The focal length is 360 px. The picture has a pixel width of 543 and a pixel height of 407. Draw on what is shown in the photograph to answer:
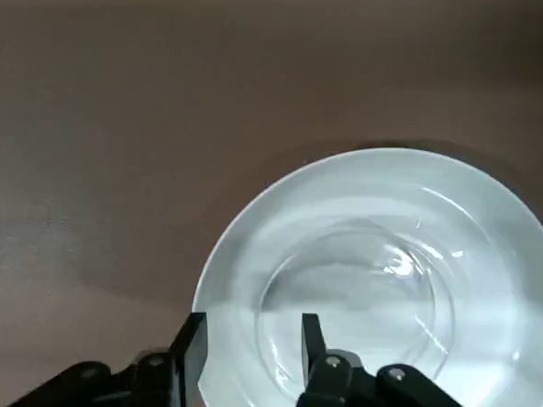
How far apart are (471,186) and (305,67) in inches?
3.74

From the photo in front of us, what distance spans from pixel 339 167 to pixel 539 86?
0.368 ft

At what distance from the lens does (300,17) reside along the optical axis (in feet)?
0.562

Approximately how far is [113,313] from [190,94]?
121 mm

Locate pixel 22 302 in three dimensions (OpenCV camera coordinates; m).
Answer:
(-0.133, 0.053, 0.187)

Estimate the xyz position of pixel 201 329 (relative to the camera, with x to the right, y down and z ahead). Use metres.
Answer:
(-0.028, 0.050, 0.139)

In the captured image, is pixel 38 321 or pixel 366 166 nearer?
pixel 366 166

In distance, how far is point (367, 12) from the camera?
0.171 m

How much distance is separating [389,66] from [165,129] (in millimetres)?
114

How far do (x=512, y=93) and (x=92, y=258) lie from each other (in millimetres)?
228

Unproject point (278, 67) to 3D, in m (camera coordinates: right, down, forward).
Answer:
(0.003, -0.066, 0.174)

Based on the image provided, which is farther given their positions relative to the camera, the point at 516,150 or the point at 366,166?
the point at 516,150

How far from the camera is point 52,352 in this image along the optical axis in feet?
0.625

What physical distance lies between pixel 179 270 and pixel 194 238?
0.019m

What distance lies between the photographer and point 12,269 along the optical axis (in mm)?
185

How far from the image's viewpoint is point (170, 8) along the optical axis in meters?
0.171

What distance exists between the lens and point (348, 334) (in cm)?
18.2

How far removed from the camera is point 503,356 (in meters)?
0.181

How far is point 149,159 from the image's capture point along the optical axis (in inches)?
7.06

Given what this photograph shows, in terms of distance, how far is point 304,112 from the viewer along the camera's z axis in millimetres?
177
